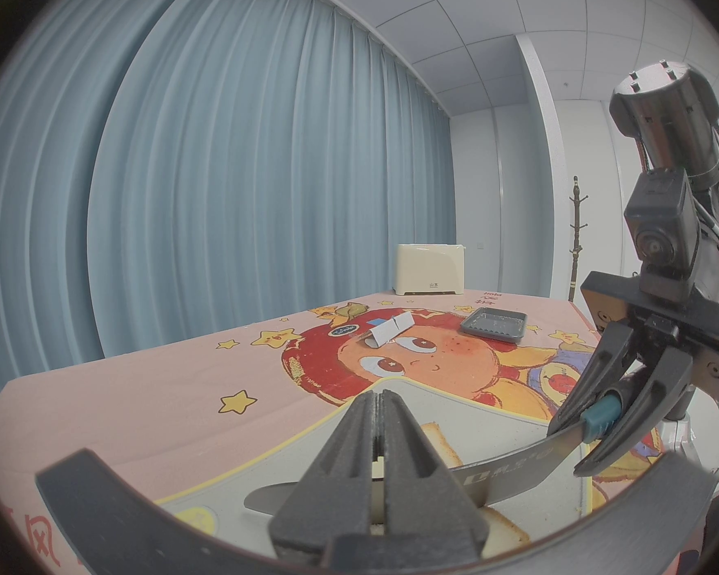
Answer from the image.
Query: Range to the dark plate seen at (492, 325) in cm? Digits only.
Result: 34.2
Query: Of the point at (352, 376) and the point at (303, 206), which one is farther from the camera?
Result: point at (303, 206)
Query: What's the camera's distance to the point at (504, 214) in cm? Digits only.
Result: 233.5
Query: Please report how much more distance separates the camera from the point at (418, 291) than from the point at (386, 360). Use cm. Digits only.
Result: 37.5
Query: Is the point at (332, 176) less than 83 cm away from where the picture was taken? (Y/N)
Result: N
Query: is the camera less than 200 cm away from the point at (283, 280)
(Y/N)
Result: Y
